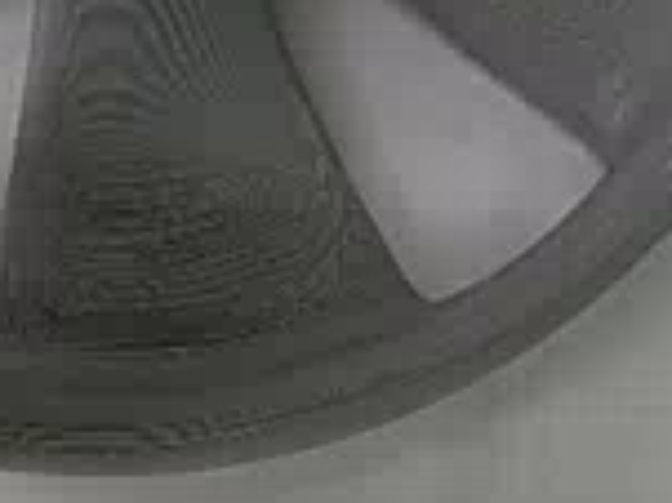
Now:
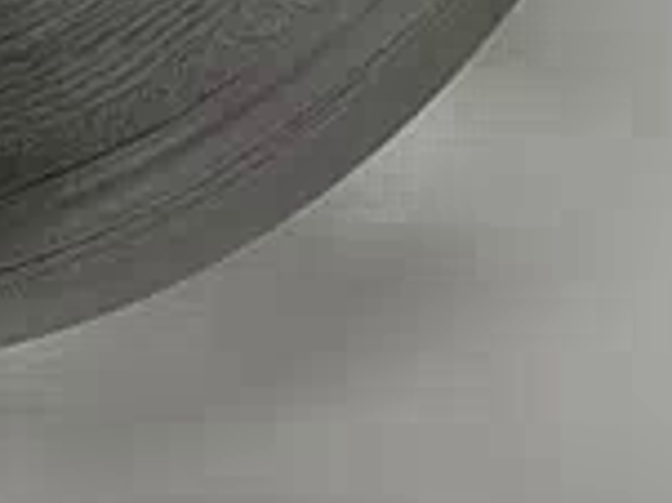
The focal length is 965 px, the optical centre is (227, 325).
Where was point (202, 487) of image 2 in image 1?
out of view
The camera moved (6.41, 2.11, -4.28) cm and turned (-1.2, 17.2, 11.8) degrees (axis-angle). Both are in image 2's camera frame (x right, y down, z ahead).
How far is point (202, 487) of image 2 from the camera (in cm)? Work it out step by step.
Same point in image 1: out of view, so can't triangulate
Depth ≈ 28.5 cm
